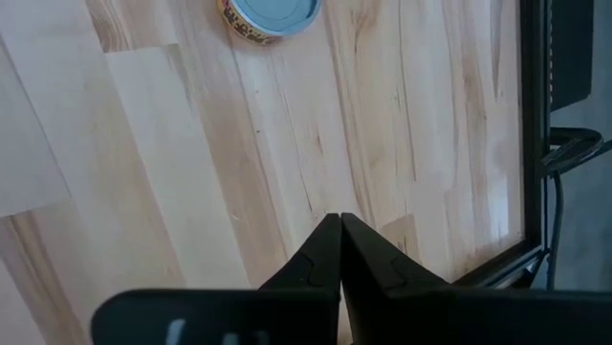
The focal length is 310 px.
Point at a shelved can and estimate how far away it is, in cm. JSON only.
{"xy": [264, 20], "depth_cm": 20.3}
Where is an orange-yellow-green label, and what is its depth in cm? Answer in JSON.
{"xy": [243, 28], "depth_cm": 20.7}
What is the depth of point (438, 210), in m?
0.336
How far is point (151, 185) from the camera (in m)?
0.211
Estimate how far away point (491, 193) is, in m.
0.372
